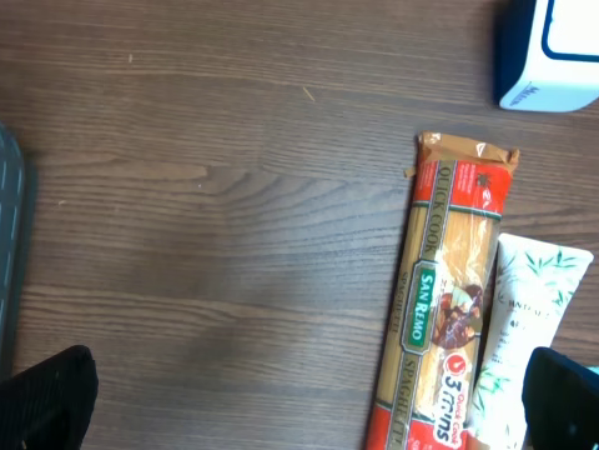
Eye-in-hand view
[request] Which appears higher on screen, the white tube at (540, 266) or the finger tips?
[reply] the white tube at (540, 266)
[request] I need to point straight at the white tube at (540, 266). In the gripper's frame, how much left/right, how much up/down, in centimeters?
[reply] right: 21.1, then down: 11.9
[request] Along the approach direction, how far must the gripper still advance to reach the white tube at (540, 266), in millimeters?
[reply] 237
